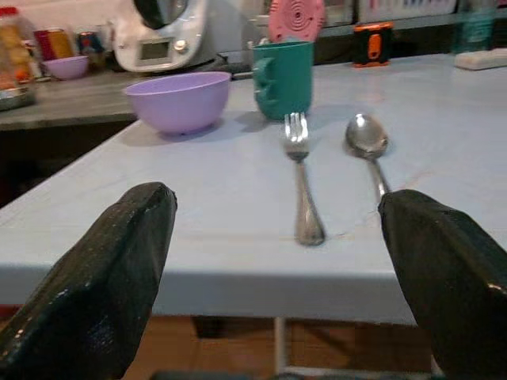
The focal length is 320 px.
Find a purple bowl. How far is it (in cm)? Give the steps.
Location: (184, 103)
Opposite edges: (134, 110), (227, 98)
Span in pixels = √((227 - 134)² + (110 - 98)²) = 94 px
True span ≈ 11.8 cm
Depth = focal length · true span / span in pixels = 320 · 11.8 / 94 = 40.2 cm
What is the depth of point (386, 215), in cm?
9.9
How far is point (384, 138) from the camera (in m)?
0.307
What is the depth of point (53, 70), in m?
1.102
